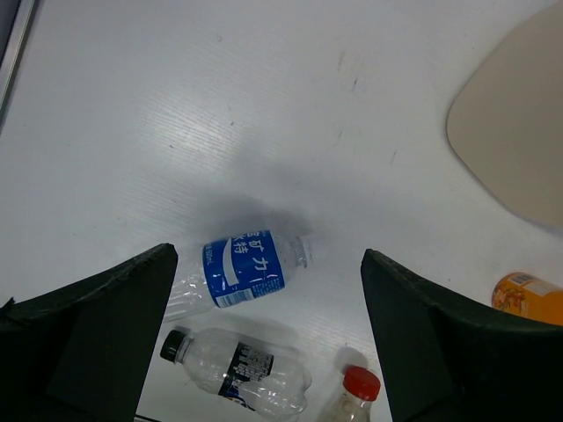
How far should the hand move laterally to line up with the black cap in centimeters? That's 10.5 centimeters to the left.
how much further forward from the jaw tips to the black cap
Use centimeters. Looks like 4.4 centimeters.
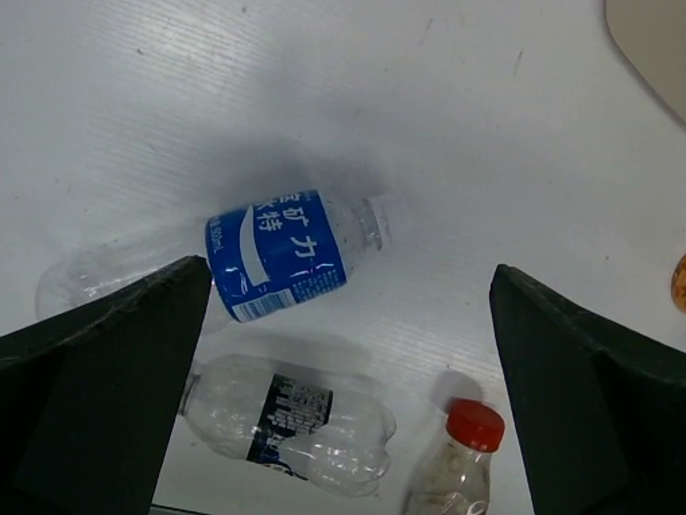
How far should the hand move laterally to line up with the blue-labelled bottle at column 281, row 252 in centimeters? That's 4.1 centimeters to the left.
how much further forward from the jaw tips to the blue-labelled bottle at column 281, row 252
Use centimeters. Looks like 7.9 centimeters.
